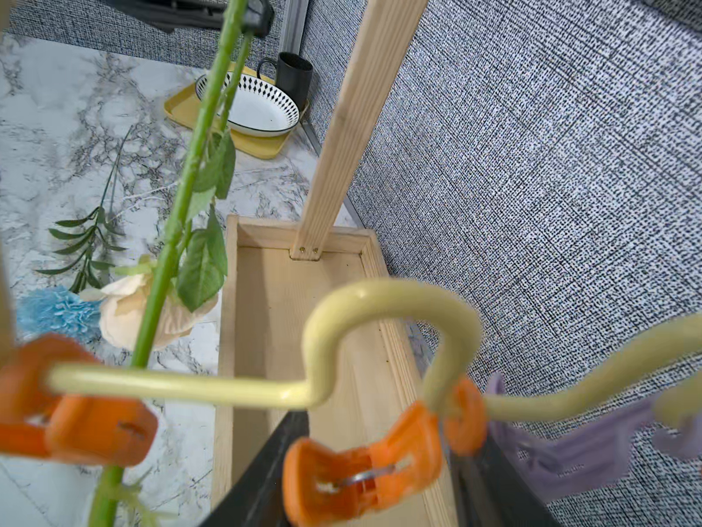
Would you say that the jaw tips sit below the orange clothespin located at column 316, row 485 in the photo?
No.
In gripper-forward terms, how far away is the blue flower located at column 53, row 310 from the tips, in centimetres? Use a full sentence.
In the gripper's forward direction, the gap from the tips to the blue flower located at column 53, row 310 measures 16.3 cm.
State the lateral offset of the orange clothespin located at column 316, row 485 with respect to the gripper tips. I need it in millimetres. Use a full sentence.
The horizontal offset in the image from the tool tip to the orange clothespin located at column 316, row 485 is 15 mm left.
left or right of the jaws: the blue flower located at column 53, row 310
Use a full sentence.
In this image, the blue flower located at column 53, row 310 sits on the gripper's left.
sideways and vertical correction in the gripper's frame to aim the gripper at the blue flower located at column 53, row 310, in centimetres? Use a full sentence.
In the tool frame, pointing the fingers straight at the blue flower located at column 53, row 310 calls for a shift of 31.1 cm left and 8.0 cm down.
